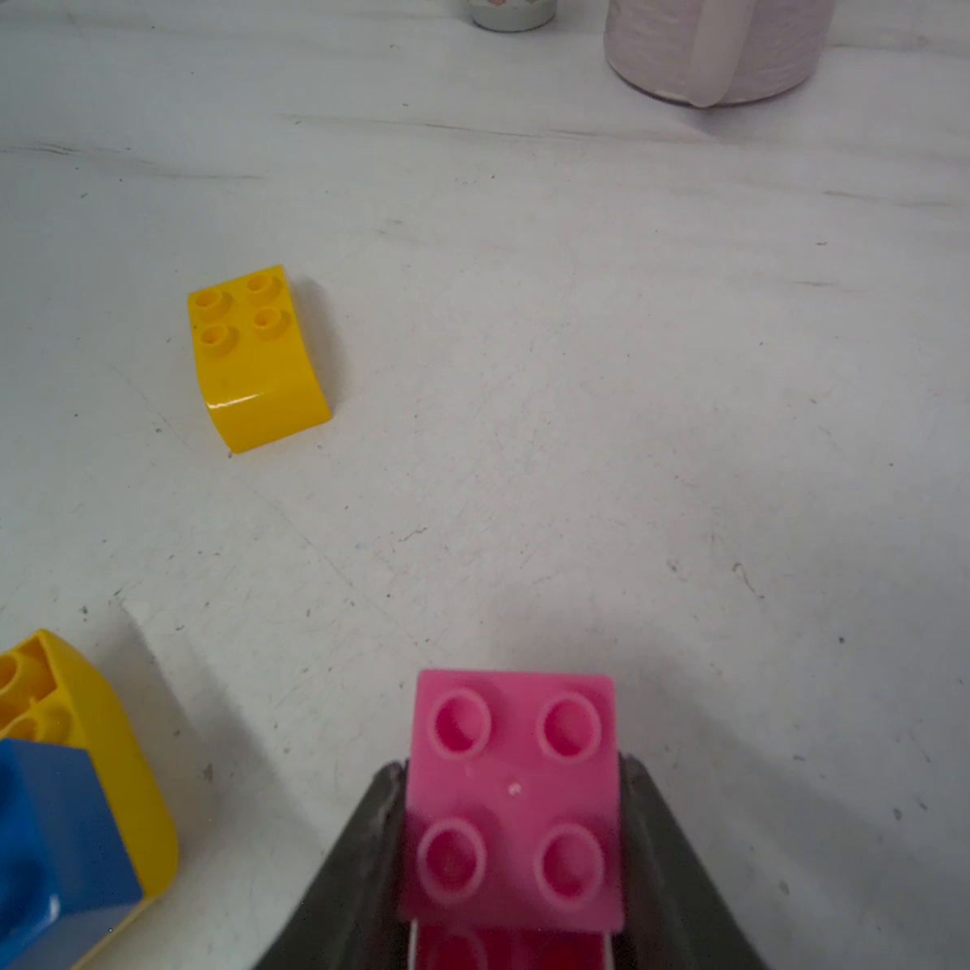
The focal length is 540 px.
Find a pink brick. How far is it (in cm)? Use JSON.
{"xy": [512, 762], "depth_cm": 8.4}
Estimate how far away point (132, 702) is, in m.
0.134
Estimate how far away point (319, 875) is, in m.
0.071
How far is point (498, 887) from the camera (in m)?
0.078
